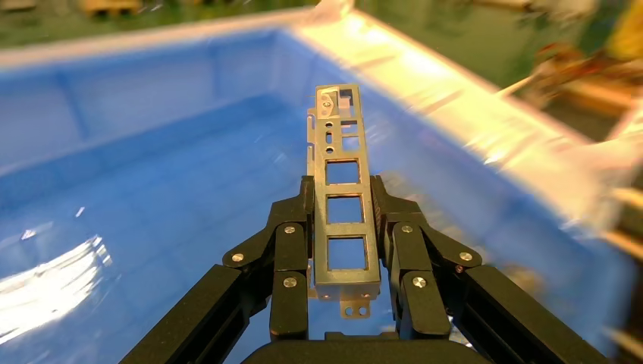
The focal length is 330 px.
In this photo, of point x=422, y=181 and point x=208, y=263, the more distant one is point x=422, y=181.
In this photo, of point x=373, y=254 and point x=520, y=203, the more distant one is point x=520, y=203.
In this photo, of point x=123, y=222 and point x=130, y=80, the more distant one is point x=130, y=80.
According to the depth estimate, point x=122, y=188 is 25.5 cm from the camera.
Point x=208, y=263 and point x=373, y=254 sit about 13.7 cm from each other.
